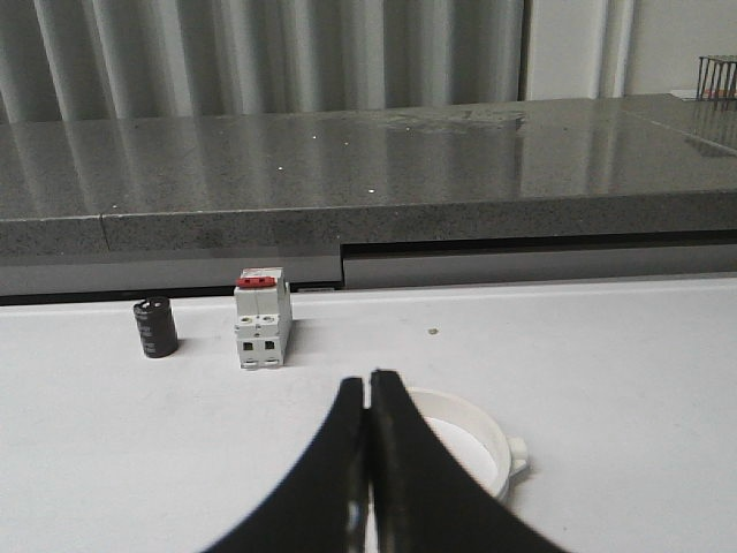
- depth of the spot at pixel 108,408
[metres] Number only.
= 0.437
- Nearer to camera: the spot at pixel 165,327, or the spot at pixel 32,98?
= spot at pixel 165,327
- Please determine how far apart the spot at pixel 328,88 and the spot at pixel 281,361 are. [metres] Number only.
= 0.756
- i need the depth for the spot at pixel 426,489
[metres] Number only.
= 0.073
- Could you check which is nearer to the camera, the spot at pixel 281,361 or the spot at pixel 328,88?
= spot at pixel 281,361
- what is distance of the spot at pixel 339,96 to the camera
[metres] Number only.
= 1.119
